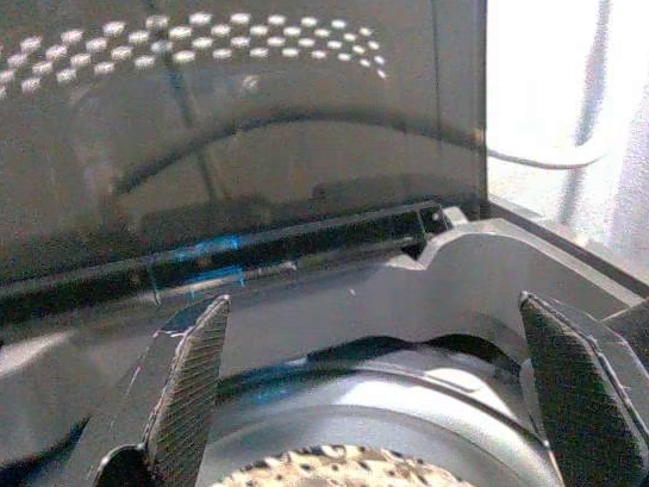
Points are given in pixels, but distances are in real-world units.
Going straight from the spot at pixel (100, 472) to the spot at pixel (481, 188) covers 359 mm.
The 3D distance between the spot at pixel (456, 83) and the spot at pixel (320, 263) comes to 156 mm.
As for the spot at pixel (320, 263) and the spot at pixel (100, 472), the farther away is the spot at pixel (320, 263).
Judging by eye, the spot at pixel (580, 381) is 84 mm from the camera.
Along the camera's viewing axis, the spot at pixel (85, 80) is 262 mm out.
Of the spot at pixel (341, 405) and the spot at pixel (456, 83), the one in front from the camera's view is the spot at pixel (456, 83).
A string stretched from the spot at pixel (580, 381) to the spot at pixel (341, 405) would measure 357 mm.
